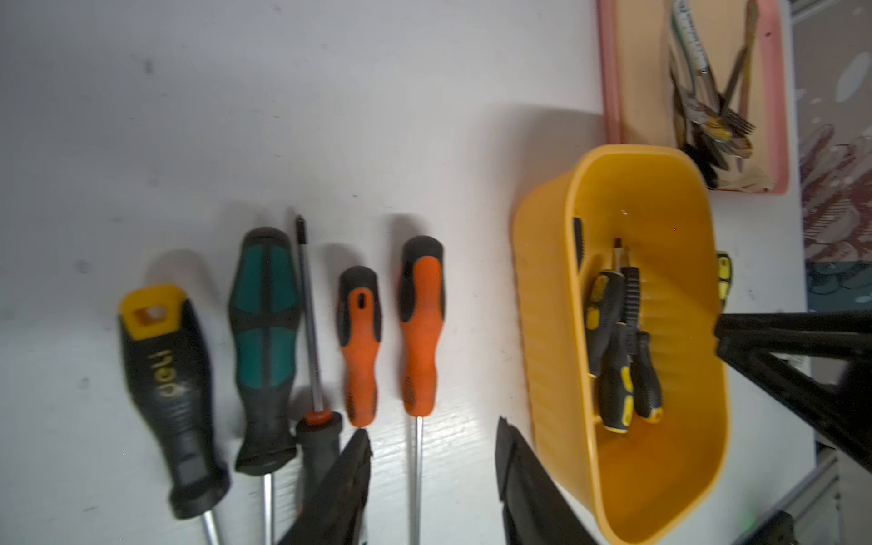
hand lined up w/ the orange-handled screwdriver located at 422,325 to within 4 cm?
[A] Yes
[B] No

A

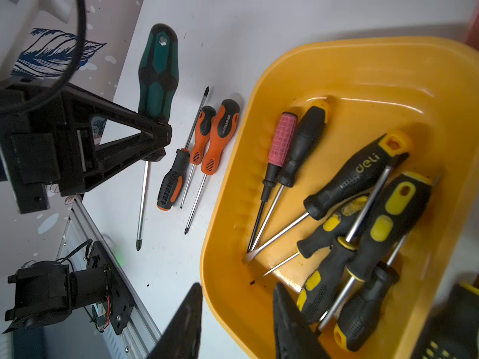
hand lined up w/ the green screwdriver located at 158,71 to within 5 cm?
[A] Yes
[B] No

B

